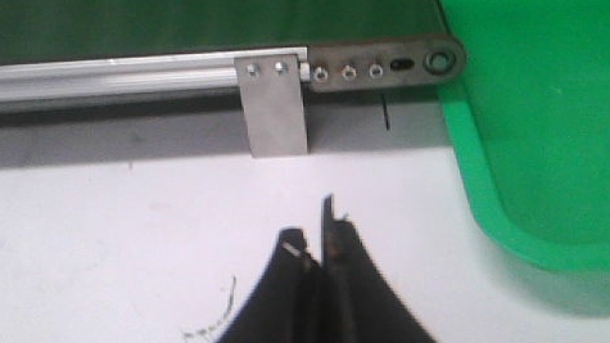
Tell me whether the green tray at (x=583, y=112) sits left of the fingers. Nope.
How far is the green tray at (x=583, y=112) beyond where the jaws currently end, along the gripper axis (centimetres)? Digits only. 25.4
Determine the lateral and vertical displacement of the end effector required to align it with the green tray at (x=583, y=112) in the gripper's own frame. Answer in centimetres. 15.9 to the right, 6.8 down
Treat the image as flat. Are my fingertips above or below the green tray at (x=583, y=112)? Below.
